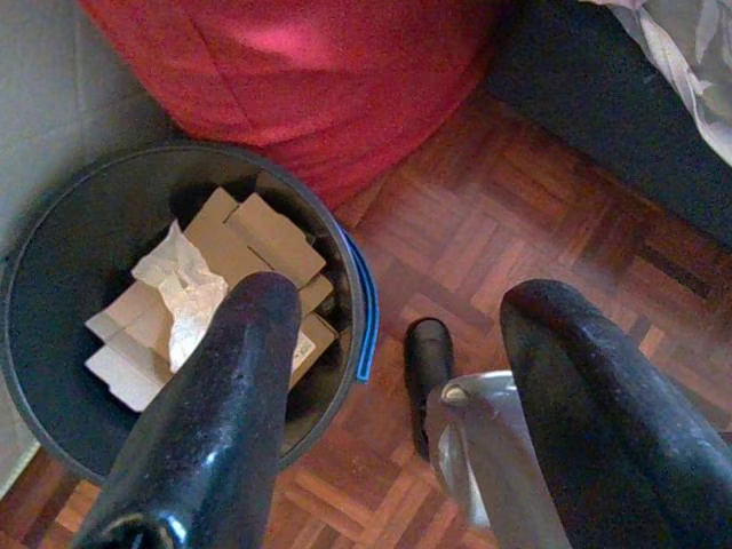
the spot at (479, 41) depth from viewpoint (cm) ... 54
distance between the spot at (387, 85) and the dark round bin at (79, 228) (cm) ... 32
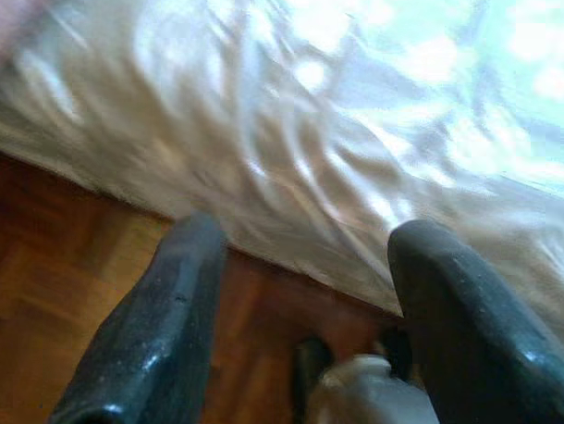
the spot at (60, 118) depth from viewpoint (cm) ... 28
distance between the spot at (367, 215) and the spot at (60, 118) (cm) ... 24
